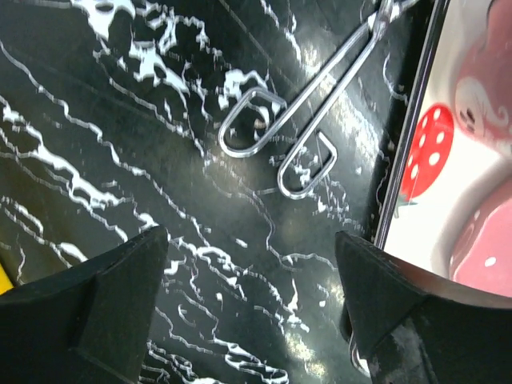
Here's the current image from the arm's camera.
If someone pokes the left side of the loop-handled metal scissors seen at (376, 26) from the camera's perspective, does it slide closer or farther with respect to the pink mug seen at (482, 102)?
closer
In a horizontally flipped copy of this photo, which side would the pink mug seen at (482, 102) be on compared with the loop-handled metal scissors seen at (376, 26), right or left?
left
